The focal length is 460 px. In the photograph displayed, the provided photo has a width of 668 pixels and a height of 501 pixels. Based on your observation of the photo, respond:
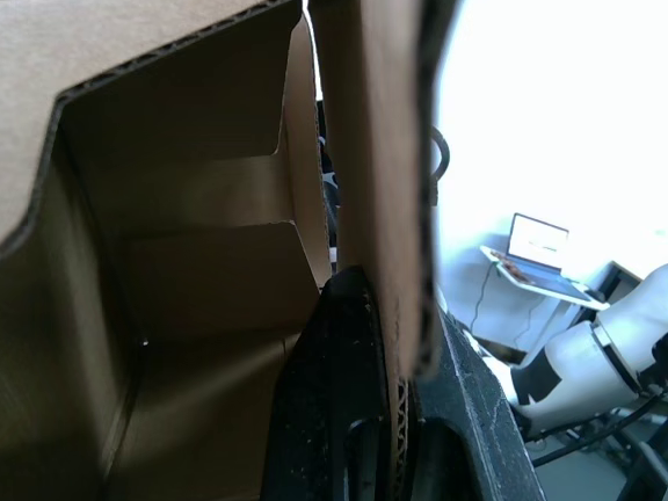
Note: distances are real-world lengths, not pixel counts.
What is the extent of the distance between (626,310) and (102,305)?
35.6 centimetres

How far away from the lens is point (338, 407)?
0.061 metres

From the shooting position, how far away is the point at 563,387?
0.363 m

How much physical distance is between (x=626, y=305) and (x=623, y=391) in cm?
6.3

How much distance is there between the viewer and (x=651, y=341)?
32.4 centimetres

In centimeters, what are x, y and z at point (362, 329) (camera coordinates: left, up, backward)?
(-0.4, -1.2, -7.1)

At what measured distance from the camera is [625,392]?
0.339 m

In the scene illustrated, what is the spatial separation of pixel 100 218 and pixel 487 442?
0.133 m

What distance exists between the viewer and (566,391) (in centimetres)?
36.2

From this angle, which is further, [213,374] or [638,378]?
[638,378]

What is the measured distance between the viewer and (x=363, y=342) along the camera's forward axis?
0.069m

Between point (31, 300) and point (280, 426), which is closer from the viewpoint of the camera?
point (280, 426)

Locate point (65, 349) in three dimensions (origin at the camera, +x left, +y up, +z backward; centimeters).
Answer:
(6.9, -2.5, -11.5)

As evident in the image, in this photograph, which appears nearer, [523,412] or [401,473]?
[401,473]

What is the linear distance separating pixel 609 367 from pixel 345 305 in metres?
0.343

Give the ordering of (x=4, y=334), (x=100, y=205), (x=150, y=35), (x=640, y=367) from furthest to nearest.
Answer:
(x=640, y=367) > (x=100, y=205) > (x=4, y=334) > (x=150, y=35)

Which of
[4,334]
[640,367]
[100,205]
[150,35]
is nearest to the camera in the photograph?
[150,35]

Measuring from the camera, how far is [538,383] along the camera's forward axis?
1.245 feet

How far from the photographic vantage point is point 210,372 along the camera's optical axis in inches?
6.27

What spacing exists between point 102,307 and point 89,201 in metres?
0.034

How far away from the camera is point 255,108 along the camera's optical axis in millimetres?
117

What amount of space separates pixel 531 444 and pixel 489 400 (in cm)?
43.6

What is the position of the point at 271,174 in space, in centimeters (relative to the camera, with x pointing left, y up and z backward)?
(2.4, 3.0, -17.9)
